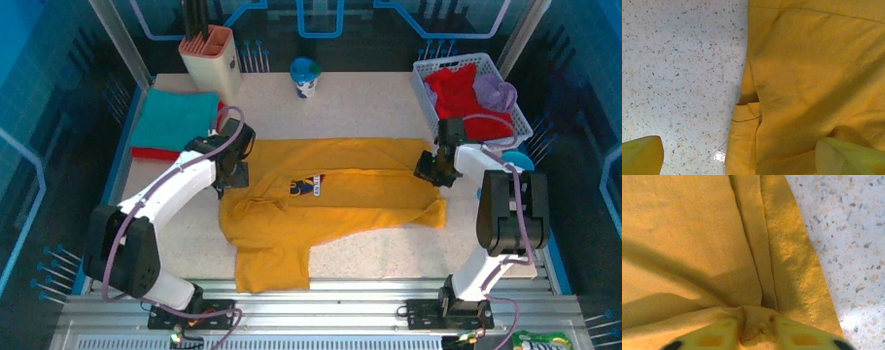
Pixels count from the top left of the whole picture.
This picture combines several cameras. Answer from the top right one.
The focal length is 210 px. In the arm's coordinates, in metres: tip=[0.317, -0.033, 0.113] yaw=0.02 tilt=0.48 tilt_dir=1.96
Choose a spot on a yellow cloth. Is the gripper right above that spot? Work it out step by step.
Yellow cloth: at (819, 52)
Spot straight below the gripper: (757, 109)
Gap right in the image ≈ 0.053 m
Gap up in the image ≈ 0.049 m
Image right, in the arm's axes = (cos(yaw), sin(yaw)) = (cos(0.02), sin(0.02)) = (1.000, 0.020)
Image up, in the arm's axes = (-sin(yaw), cos(yaw)) = (-0.020, 1.000)
Move = gap right · image right + gap up · image up = 0.053 · (1.000, 0.020) + 0.049 · (-0.020, 1.000) = (0.052, 0.050) m
Goal = tip + move = (0.317, -0.033) + (0.052, 0.050) = (0.369, 0.017) m
Distance to move = √(0.052² + 0.050²) = 0.072 m
Lined up (within 0.02 m)? 0.072 ≥ 0.02, so no
